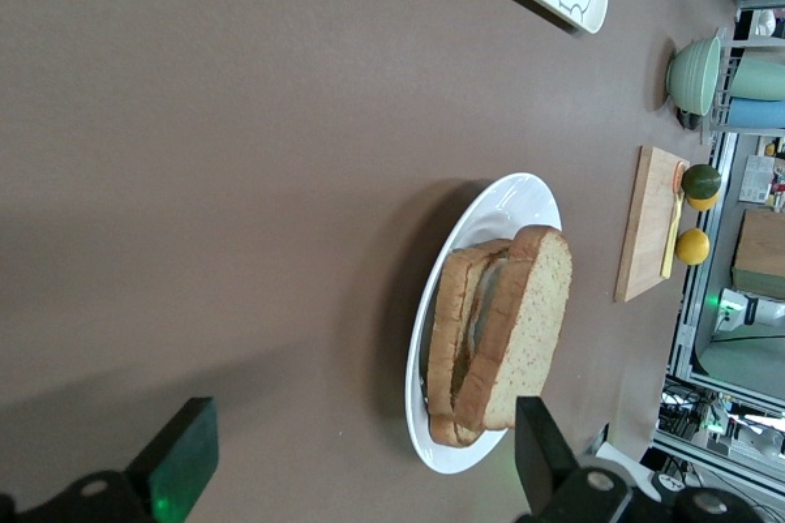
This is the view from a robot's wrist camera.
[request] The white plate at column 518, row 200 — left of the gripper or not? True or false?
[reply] False
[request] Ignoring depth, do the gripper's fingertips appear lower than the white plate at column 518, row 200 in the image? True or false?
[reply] True
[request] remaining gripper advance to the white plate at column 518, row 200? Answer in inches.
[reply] 9
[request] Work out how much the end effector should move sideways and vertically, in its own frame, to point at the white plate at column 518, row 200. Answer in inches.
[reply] right by 4 / up by 2
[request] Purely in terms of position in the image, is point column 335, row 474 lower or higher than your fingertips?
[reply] Lower
